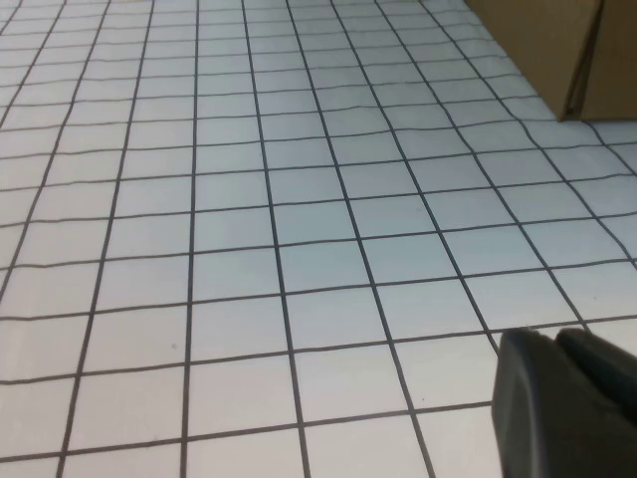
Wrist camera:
Quick one: depth of the box seen at <558, 50>? Roughly is fine. Answer: 458 mm
Would the point at <539, 63> be more than 400 mm from the camera in this shot? Reply YES or NO. Answer: YES
What is the depth value of the point at <546, 59>? Roughly is fine. Answer: 478 mm
Check whether the point at <25, 27> lies at a greater depth than the point at <464, 159>. Reply YES or NO. Answer: YES
Estimate the distance from the camera to the point at <81, 143>. Roughly is fine. Answer: 435 mm
Can you tell if the point at <283, 363> is more than 200 mm away from the camera? Reply YES or NO. Answer: YES
1000 mm: is the point at <79, 20> farther than that from the camera? Reply YES or NO. Answer: NO
What's the length of the vector from the point at <25, 27> to the box seen at <558, 50>? Roughly is fine. Answer: 499 mm
